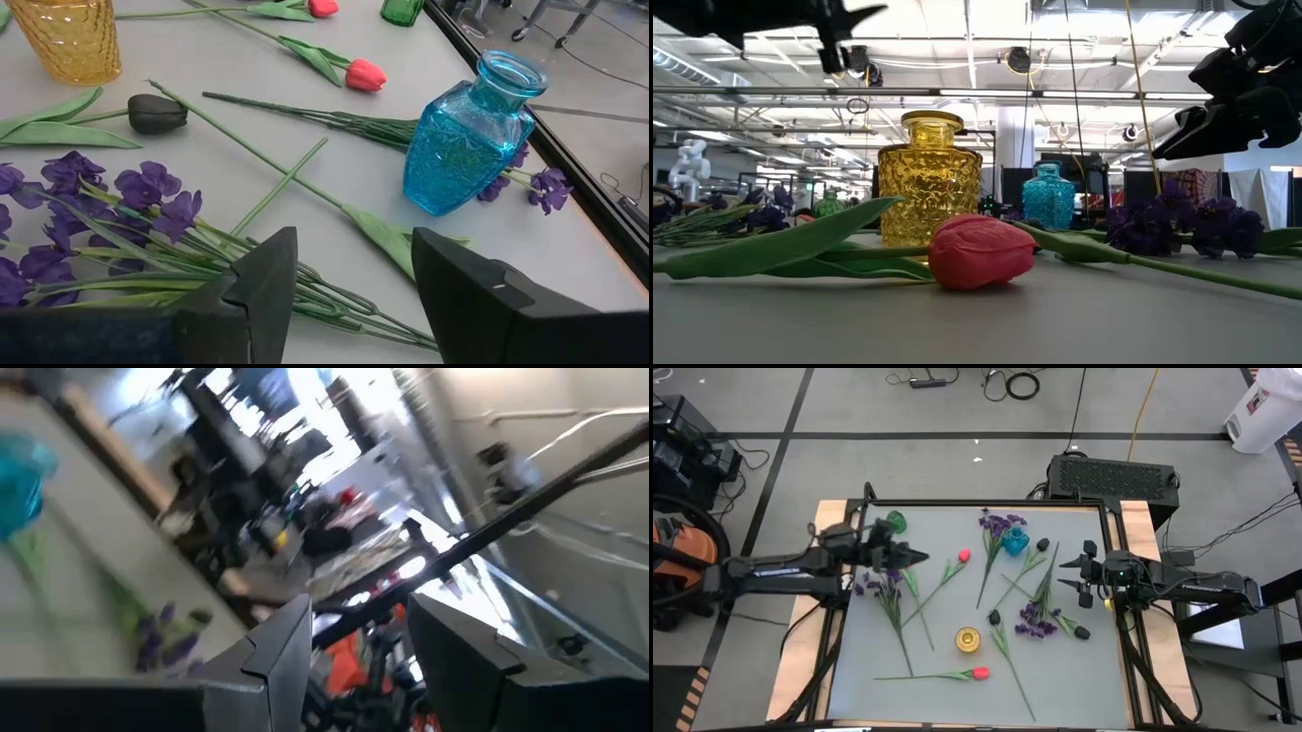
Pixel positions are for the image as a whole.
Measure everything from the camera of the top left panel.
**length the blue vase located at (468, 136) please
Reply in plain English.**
Estimated 0.128 m.

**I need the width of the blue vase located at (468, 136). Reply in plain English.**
Roughly 0.066 m.

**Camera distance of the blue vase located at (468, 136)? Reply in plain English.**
0.214 m.

